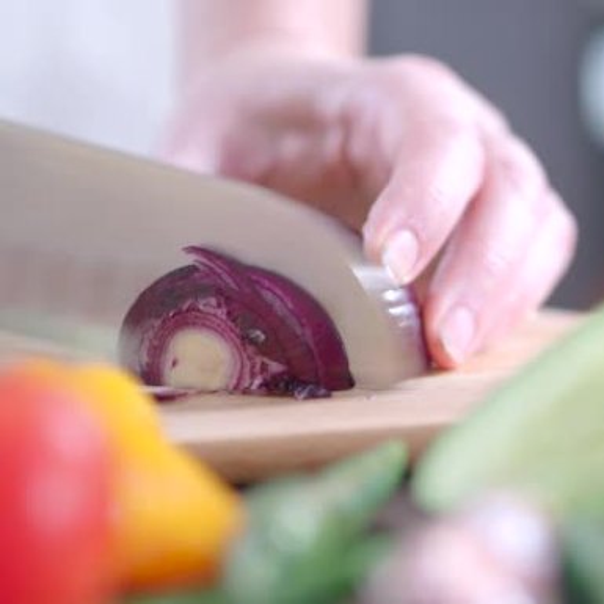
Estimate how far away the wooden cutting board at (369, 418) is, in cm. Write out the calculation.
Opposite edges: (162, 421), (582, 316)
Actual span ≈ 7.1 cm
Span in the image = √((582 − 162)² + (421 − 316)²) = 433 px
Focal length ≈ 3430 px
Depth = focal length × actual span ÷ span in the image = 3430 × 7.1 ÷ 433 = 56.2 cm
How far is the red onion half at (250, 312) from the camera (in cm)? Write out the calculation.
Opposite edges: (118, 333), (343, 343)
Actual span ≈ 4.0 cm
Span in the image = √((343 − 118)² + (343 − 333)²) = 225 px
Depth = focal length × actual span ÷ span in the image = 3430 × 4.0 ÷ 225 = 61.0 cm
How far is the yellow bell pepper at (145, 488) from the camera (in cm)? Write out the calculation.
Opposite edges: (74, 365), (200, 583)
Actual span ≈ 3.3 cm
Span in the image = √((200 − 74)² + (583 − 365)²) = 252 px
Depth = focal length × actual span ÷ span in the image = 3430 × 3.3 ÷ 252 = 44.9 cm
